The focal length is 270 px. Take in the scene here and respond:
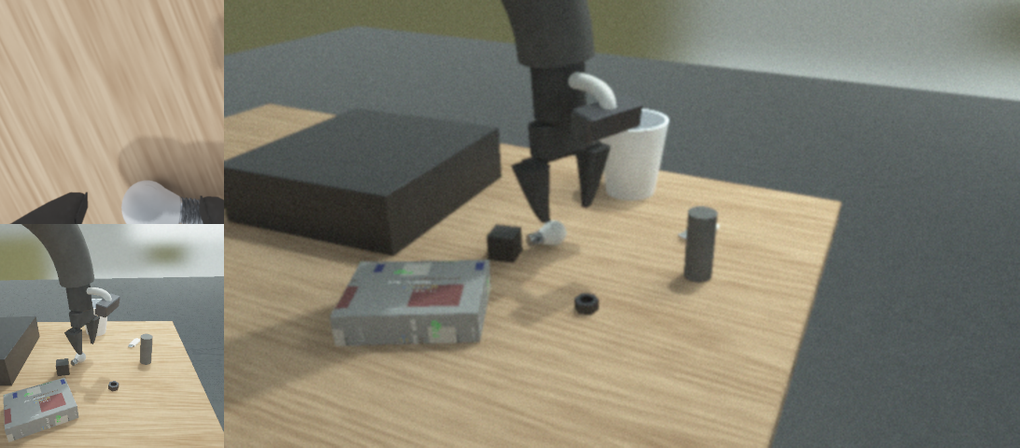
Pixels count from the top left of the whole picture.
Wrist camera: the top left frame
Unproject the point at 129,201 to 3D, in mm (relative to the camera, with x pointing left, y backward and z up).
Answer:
(-9, -133, -43)

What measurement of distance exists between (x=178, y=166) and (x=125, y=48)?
70 mm

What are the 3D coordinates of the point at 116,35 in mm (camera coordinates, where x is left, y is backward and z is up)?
(-2, -136, 39)

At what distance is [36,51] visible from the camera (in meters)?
0.14

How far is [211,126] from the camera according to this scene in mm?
139

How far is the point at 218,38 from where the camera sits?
129mm

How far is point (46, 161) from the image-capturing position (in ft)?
0.51

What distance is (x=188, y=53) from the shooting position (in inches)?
5.24

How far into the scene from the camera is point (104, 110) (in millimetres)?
146

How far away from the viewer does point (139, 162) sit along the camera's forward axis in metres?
0.15

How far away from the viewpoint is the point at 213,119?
13.8 centimetres

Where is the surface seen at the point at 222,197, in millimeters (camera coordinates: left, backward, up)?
(-61, -147, -47)

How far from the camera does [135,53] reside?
137 millimetres
